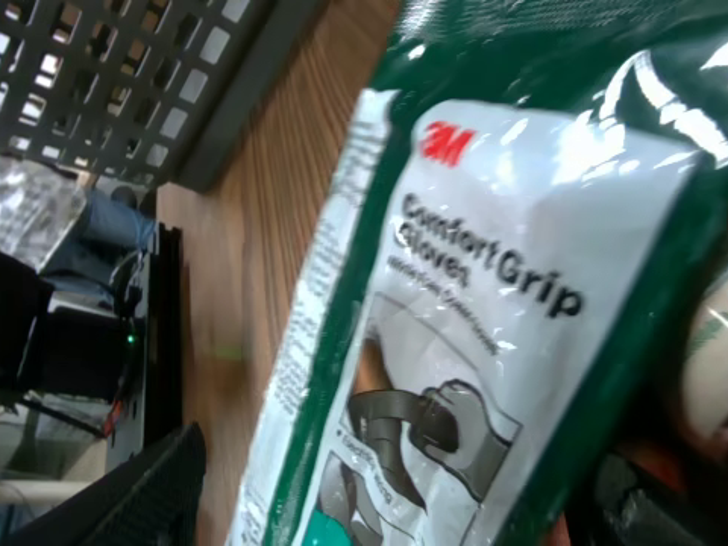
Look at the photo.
The side-to-side move that centers the gripper on the bag at pixel 566,120 is 33 mm right.
The along-axis distance from the fingertips to the bag at pixel 566,120 works out to 21 mm.
Seen from the wrist camera, the bag at pixel 566,120 sits off the gripper axis vertically, at 59 mm up.
